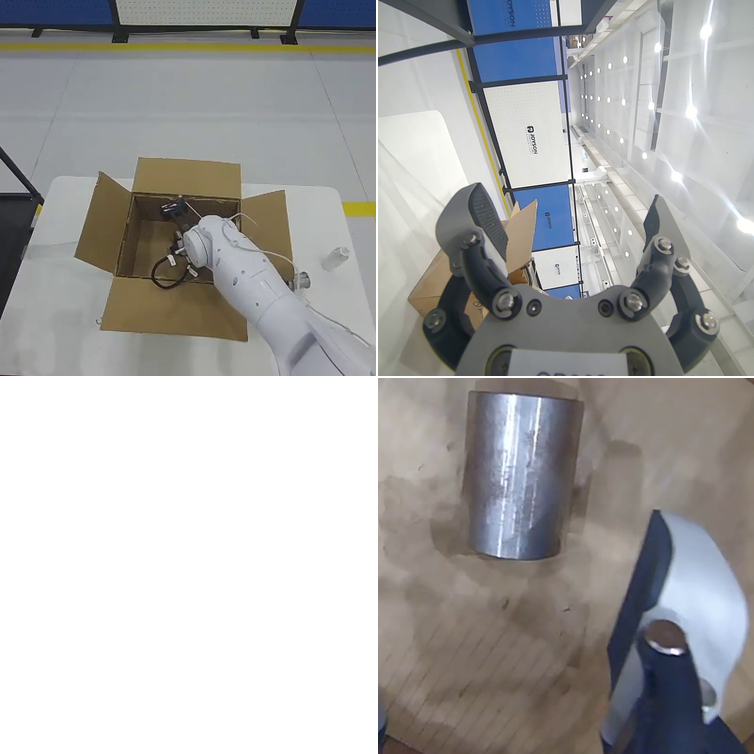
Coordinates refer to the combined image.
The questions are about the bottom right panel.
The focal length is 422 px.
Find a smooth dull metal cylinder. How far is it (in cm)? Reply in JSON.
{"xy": [523, 464], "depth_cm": 13.2}
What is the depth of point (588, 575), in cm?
17.4
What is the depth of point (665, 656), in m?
0.075
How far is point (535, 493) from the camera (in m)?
0.135
